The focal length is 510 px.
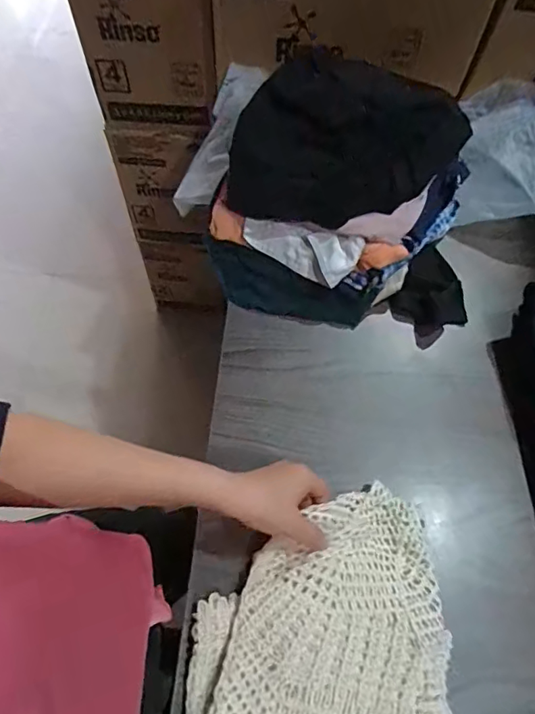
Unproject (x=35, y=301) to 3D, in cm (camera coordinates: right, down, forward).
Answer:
(-77.0, -18.5, 166.8)

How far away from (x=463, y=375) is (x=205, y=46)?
645mm

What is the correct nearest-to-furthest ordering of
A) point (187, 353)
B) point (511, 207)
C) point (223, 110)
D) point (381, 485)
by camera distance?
point (381, 485) < point (511, 207) < point (223, 110) < point (187, 353)

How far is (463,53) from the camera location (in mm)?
759

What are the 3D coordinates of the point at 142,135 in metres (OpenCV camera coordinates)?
(-0.241, -0.424, 0.962)

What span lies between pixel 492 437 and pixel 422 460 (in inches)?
3.81

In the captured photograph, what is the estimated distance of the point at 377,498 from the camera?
0.595 metres

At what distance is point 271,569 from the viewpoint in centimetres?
54.7

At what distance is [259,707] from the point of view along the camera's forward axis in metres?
0.480

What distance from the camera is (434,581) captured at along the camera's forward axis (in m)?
0.554

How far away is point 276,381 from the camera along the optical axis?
672 millimetres

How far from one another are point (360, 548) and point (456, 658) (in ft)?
0.498

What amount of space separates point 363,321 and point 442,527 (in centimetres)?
28.0

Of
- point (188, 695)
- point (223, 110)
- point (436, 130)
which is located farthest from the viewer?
point (223, 110)

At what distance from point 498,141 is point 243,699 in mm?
767

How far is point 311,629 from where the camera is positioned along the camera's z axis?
50.9cm

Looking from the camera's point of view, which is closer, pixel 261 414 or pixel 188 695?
pixel 188 695

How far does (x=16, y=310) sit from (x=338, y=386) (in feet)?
4.436

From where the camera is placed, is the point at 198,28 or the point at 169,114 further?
the point at 169,114

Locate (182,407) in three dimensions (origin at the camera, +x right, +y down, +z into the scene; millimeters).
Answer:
(-303, 177, 1805)

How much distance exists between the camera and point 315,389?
2.204 ft

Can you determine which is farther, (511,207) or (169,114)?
(169,114)

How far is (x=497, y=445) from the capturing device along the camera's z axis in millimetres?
643
